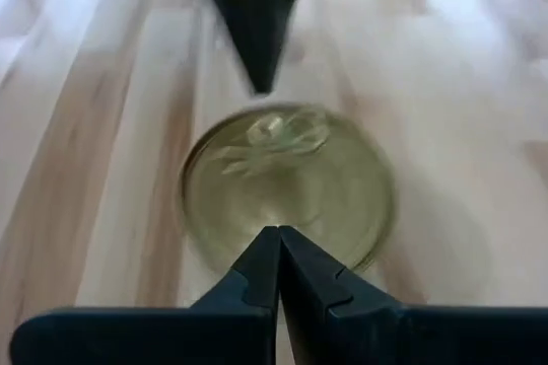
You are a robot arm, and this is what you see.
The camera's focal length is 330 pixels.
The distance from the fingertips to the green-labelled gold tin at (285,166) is 4.1 cm.
